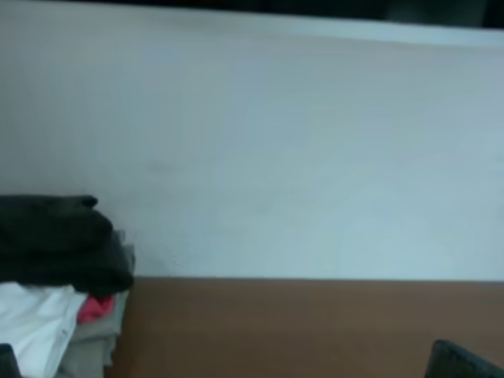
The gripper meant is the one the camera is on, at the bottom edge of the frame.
Question: What's the horizontal offset of the dark fabric located at (8,225) from the tool tip in this view (inches)?
Answer: Left by 8.9 in

